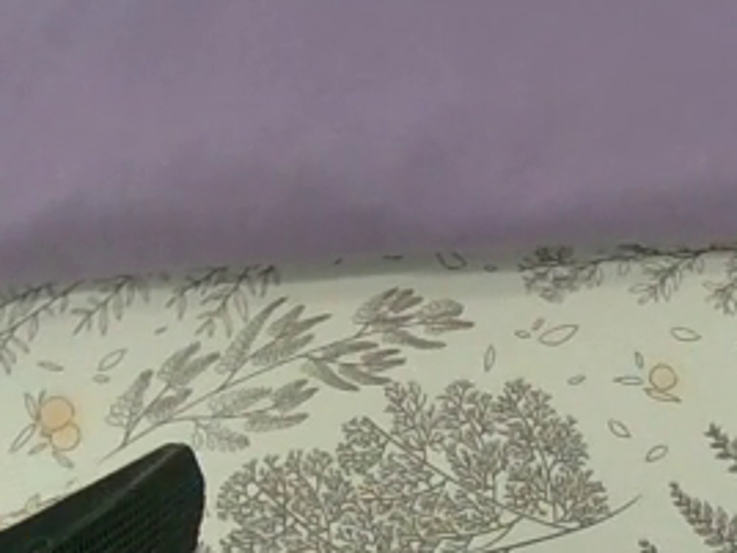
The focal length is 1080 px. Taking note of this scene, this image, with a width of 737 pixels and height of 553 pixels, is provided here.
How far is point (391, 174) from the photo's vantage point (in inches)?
11.50

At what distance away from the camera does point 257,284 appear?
32.4 cm

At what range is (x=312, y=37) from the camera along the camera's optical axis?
1.001 feet

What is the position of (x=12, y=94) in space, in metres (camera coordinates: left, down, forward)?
(0.097, -0.050, 0.316)

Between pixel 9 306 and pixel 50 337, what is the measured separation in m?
0.016

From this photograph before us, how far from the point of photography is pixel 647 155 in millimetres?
285

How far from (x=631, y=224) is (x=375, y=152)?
0.236 feet

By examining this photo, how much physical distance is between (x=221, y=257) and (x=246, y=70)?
0.170 ft

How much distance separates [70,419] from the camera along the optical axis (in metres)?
0.323

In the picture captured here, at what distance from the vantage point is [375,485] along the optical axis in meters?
0.303

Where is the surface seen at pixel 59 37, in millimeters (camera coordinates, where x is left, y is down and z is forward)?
(86, -67, 321)

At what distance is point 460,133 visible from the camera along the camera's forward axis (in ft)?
0.957

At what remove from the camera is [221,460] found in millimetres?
313

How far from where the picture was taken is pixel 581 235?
29.5 centimetres

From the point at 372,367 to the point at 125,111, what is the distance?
97 mm

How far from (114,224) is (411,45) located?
0.307 feet

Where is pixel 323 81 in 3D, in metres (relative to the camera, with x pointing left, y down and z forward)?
(0.011, -0.053, 0.299)
